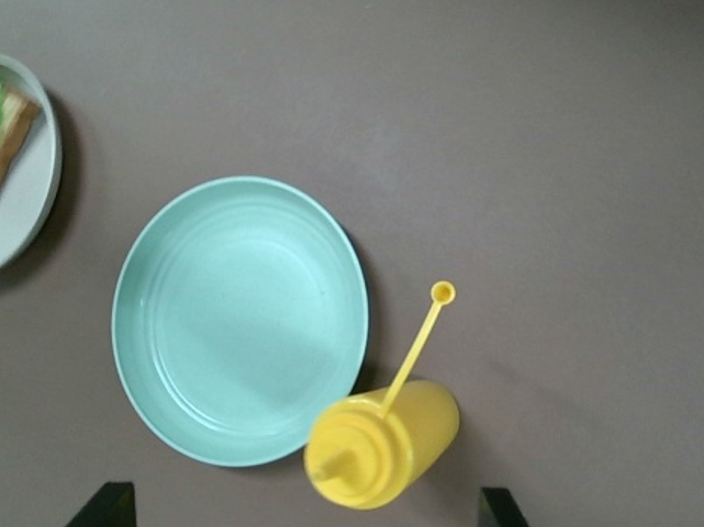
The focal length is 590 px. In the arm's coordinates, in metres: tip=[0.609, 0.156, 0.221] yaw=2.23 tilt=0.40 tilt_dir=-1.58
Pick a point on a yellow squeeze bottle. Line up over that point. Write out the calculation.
Yellow squeeze bottle: pixel (374, 441)
Spot straight below the gripper: (380, 457)
Error right in the image ~ -0.003 m
Error up in the image ~ 0.006 m
Image right, in the arm's axes = (cos(yaw), sin(yaw)) = (cos(2.23), sin(2.23)) = (-0.612, 0.790)
Image up, in the arm's axes = (-sin(yaw), cos(yaw)) = (-0.790, -0.612)
Move = error right * image right + error up * image up = -0.003 * (-0.612, 0.790) + 0.006 * (-0.790, -0.612) = (-0.003, -0.006) m
Goal = tip + move = (0.609, 0.156) + (-0.003, -0.006) = (0.606, 0.150) m
Length of the move = sqrt((-0.003)**2 + (-0.006)**2) = 0.007 m
Lined up before the move (within 0.02 m)? 0.007 < 0.02, so yes
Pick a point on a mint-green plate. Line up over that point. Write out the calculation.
Mint-green plate: pixel (241, 312)
Spot straight below the gripper: (380, 457)
Error right in the image ~ -0.141 m
Error up in the image ~ 0.074 m
Image right, in the arm's axes = (cos(yaw), sin(yaw)) = (cos(2.23), sin(2.23)) = (-0.612, 0.790)
Image up, in the arm's axes = (-sin(yaw), cos(yaw)) = (-0.790, -0.612)
Move = error right * image right + error up * image up = -0.141 * (-0.612, 0.790) + 0.074 * (-0.790, -0.612) = (0.028, -0.157) m
Goal = tip + move = (0.609, 0.156) + (0.028, -0.157) = (0.637, -0.001) m
Length of the move = sqrt(0.028**2 + (-0.157)**2) = 0.159 m
Lined up before the move (within 0.02 m)? 0.159 >= 0.02, so no
